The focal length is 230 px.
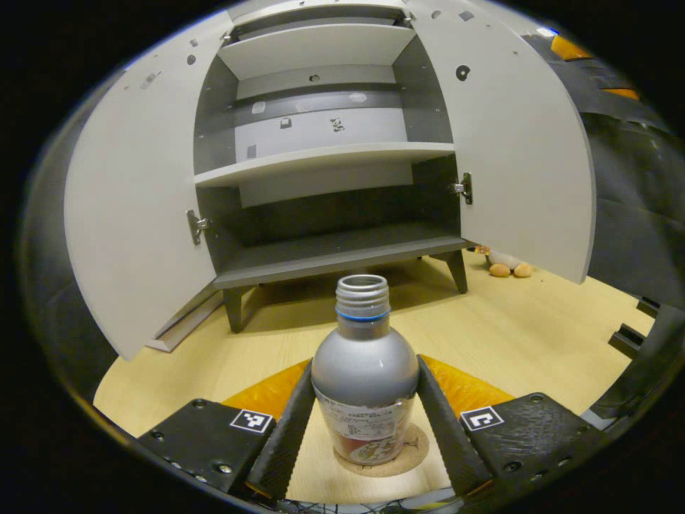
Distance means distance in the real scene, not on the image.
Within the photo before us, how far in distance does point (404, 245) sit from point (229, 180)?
351 millimetres

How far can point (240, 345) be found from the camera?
1.150 feet

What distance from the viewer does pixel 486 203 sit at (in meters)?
0.280

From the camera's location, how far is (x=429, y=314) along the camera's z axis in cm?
36.3

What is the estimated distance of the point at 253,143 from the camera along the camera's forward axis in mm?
530

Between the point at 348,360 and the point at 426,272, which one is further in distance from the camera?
the point at 426,272

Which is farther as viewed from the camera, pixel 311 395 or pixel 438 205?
pixel 438 205

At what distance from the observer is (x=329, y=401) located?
0.095m

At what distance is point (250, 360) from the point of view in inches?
12.08

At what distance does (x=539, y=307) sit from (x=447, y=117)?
0.452 m

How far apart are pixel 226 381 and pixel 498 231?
0.469m

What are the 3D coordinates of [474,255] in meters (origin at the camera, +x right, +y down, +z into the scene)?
(0.379, -0.008, 0.578)

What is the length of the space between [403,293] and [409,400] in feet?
1.194

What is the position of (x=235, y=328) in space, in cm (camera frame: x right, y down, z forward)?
(-21.2, 15.2, 38.9)

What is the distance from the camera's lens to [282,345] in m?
0.340

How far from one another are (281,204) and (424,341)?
18.63 inches

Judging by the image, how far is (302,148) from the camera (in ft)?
1.814

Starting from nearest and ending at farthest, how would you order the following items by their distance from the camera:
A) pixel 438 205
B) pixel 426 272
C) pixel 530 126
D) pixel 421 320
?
pixel 530 126, pixel 421 320, pixel 438 205, pixel 426 272

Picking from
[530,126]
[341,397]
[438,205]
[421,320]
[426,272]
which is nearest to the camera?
[341,397]

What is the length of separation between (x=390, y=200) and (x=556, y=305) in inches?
19.24

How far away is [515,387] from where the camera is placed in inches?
6.55

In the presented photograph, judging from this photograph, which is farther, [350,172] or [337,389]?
[350,172]

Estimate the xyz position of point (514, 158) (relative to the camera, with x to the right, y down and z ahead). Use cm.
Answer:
(20.8, -14.4, 19.9)
